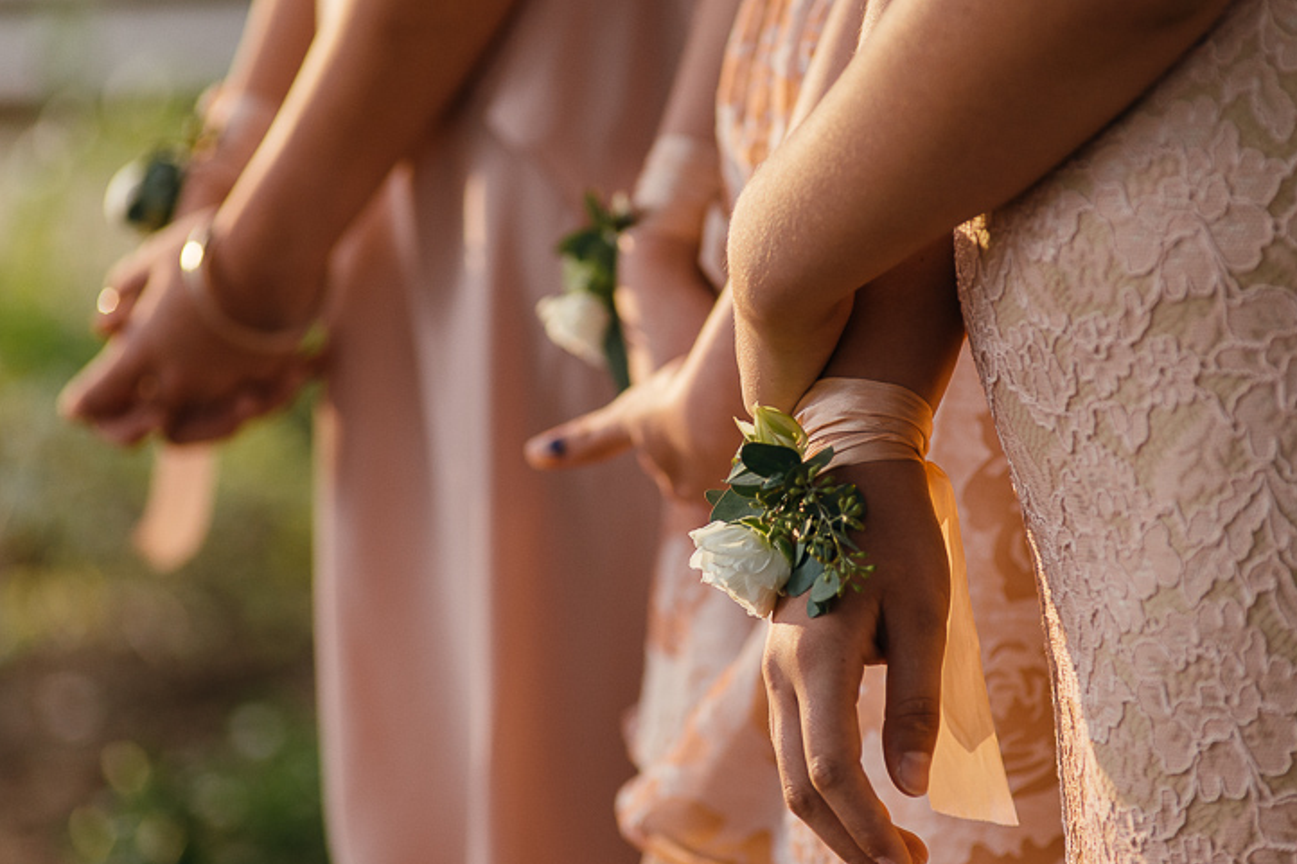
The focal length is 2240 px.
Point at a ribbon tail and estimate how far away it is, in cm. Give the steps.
Pixel: (963, 696)
Edge pixels: (935, 466), (974, 818)
Size in pixels = √((974 - 935)² + (818 - 466)²) = 354 px
Actual size ≈ 15.0 cm
Depth = focal length · actual size / size in pixels = 2240 · 15.0 / 354 = 94.9 cm
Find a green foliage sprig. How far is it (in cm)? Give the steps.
Pixel: (794, 509)
Edge pixels: (741, 421), (843, 591)
Size in pixels = √((843 - 741)² + (591 - 421)²) = 198 px
Actual size ≈ 8.3 cm
Depth = focal length · actual size / size in pixels = 2240 · 8.3 / 198 = 93.9 cm
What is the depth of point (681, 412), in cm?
115.1
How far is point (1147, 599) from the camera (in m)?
0.84
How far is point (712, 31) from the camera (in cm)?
135.1
